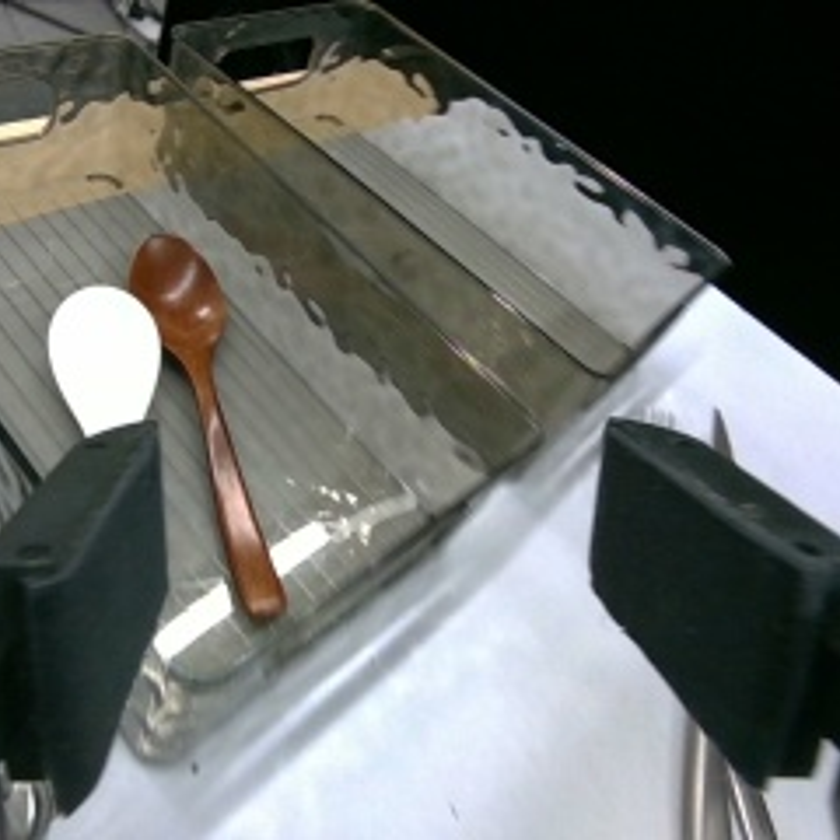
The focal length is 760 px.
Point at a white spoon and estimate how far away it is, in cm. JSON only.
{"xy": [103, 330], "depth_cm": 30.0}
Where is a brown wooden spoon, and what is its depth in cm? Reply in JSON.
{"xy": [176, 285], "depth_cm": 32.2}
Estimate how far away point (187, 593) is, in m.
0.27
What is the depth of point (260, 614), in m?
0.26
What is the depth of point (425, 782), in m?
0.25
